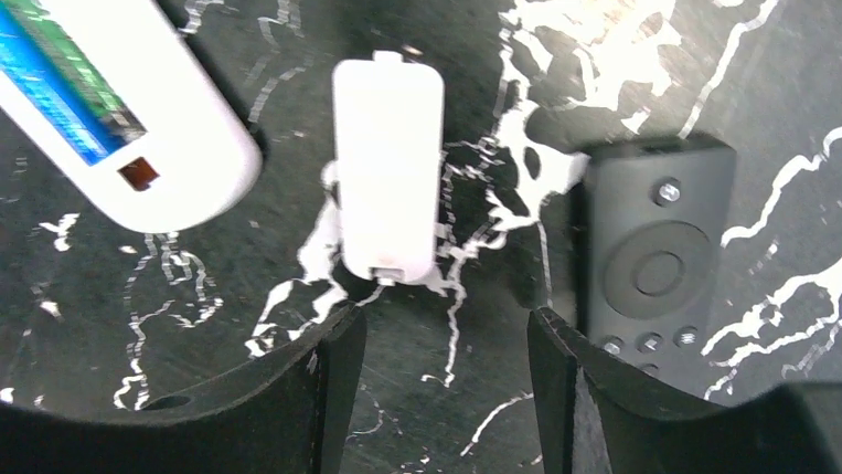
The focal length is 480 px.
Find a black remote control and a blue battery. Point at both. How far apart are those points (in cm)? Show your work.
Black remote control: at (661, 180), depth ≈ 12.2 cm
Blue battery: at (28, 66), depth ≈ 10.6 cm
Offset in the image plane ≈ 14.9 cm
Depth offset = 12.2 - 10.6 = 1.6 cm
Total distance = √(offset in the image plane² + depth offset²) = √(14.9² + 1.6²) = 15.0 cm
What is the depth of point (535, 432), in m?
0.189
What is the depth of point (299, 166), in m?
0.136
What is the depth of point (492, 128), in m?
0.129
